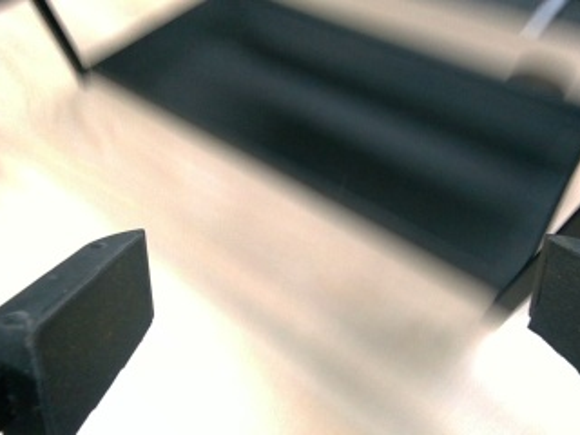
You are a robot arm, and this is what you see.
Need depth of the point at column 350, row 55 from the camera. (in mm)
420 millimetres
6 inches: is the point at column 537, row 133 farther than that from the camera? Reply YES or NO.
YES
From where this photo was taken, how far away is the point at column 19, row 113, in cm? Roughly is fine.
42 centimetres
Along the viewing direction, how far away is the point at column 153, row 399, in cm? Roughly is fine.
26 centimetres
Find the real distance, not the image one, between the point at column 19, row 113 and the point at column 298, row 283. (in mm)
350 millimetres
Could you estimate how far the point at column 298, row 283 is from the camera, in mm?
295 millimetres
